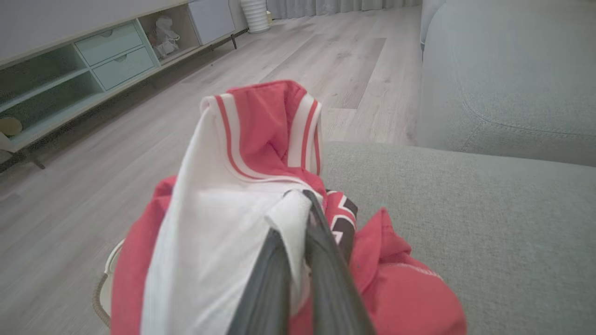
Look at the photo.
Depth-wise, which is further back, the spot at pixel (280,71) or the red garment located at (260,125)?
the spot at pixel (280,71)
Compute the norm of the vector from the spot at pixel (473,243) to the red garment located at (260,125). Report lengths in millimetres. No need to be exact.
179 mm
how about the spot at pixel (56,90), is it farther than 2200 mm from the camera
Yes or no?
no
